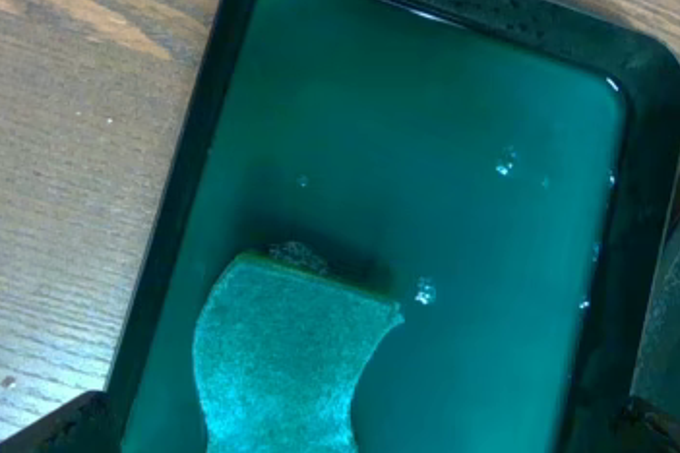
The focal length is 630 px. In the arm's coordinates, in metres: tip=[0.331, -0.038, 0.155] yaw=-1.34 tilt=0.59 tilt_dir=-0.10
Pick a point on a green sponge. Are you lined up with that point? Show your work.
Green sponge: at (291, 330)
Spot straight below the gripper: (280, 335)
Gap right in the picture ≈ 0.005 m
Gap up in the picture ≈ 0.002 m
Picture right, in the arm's axes = (cos(yaw), sin(yaw)) = (cos(-1.34), sin(-1.34)) = (0.229, -0.973)
Picture up, in the arm's axes = (-sin(yaw), cos(yaw)) = (0.973, 0.229)
Move = gap right × picture right + gap up × picture up = 0.005 × (0.229, -0.973) + 0.002 × (0.973, 0.229) = (0.003, -0.004) m
Target = tip + move = (0.331, -0.038) + (0.003, -0.004) = (0.334, -0.042) m
Length of the move = √(0.003² + (-0.004)²) = 0.005 m
Lined up (within 0.02 m)? 0.005 < 0.02, so yes
